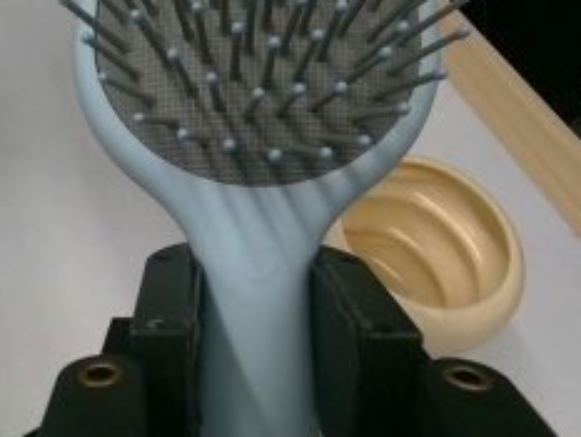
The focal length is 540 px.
In camera coordinates, the spot at (412, 373) has a depth of 75 mm.
The depth at the spot at (165, 290) is 80 mm.
Of the spot at (273, 348) and the spot at (467, 323), the one in front from the camera's view is the spot at (273, 348).
Compared with the spot at (183, 433), the spot at (542, 233) is farther from the lens by 336 mm.
The segment joining the spot at (412, 373) and the spot at (273, 348) has a length of 22 mm.
